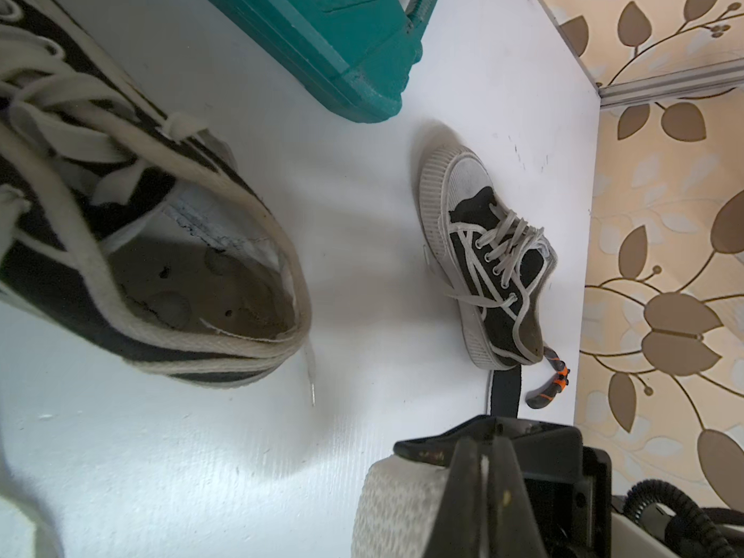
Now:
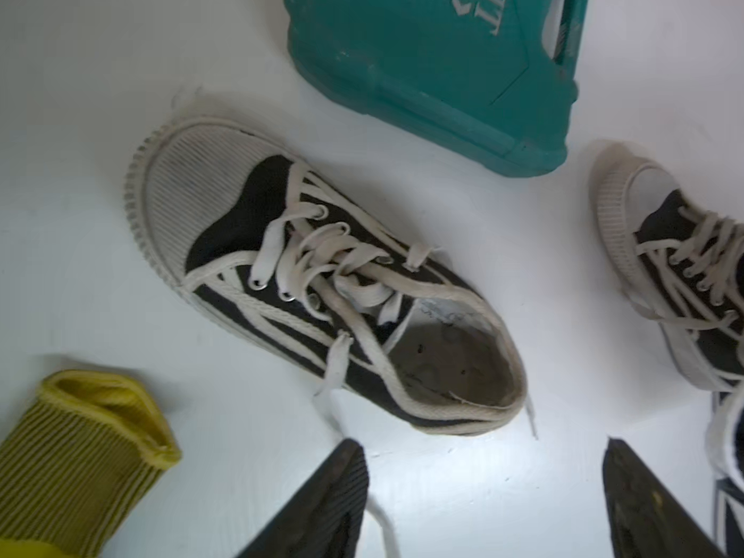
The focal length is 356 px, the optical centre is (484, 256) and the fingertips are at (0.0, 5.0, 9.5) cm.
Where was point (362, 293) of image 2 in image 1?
[66, 134]
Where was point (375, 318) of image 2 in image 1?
[87, 195]
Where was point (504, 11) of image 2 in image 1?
out of view
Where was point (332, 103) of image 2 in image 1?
out of view
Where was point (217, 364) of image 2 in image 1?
out of view
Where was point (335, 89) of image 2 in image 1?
out of view
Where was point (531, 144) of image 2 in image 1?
[364, 78]
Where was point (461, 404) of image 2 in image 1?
[214, 334]
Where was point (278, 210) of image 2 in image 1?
out of view
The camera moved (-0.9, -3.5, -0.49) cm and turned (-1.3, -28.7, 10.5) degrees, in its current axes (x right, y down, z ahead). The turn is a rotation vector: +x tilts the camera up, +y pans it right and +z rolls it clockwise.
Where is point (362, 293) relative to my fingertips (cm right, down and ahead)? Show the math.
Same point in image 1: (66, 134)
Lens distortion: small, but non-square pixels can throw off triangulation
Depth: about 15.9 cm
Right of the camera = (x - centre x) * depth / focal length = (362 - 484) * 15.9 / 356 = -5.4 cm
Down from the camera = (y - centre y) * depth / focal length = (293 - 256) * 15.9 / 356 = 1.7 cm
Offset = (right, down, depth) - fingertips = (-5.4, 1.7, 15.9) - (0.0, 5.0, 9.5) = (-5.4, -3.3, 6.4) cm
If I closed now, would that point be between the fingertips? no
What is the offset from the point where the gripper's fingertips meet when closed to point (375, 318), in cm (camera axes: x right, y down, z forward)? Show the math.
Same point in image 1: (87, 195)
Lens distortion: small, but non-square pixels can throw off triangulation
Depth: about 18.6 cm
Right of the camera: about -5.7 cm
Down from the camera: about 3.0 cm
Offset = (right, down, depth) - fingertips = (-5.7, 3.0, 18.6) - (0.0, 5.0, 9.5) = (-5.7, -2.0, 9.1) cm
If I closed now, would that point be between the fingertips? no
